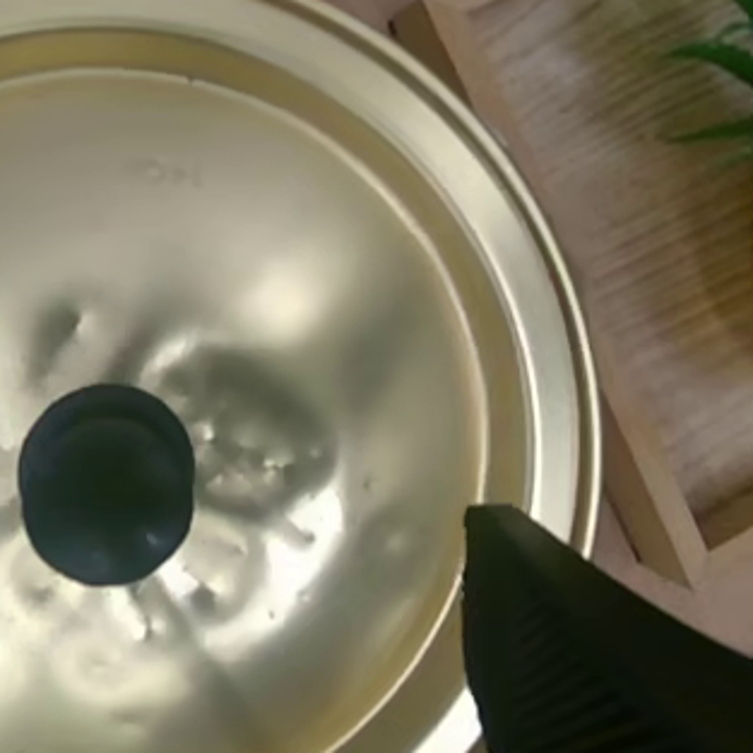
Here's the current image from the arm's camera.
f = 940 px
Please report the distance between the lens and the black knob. I'd estimate 0.133 metres.
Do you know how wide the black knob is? Best guess: 0.026 metres.
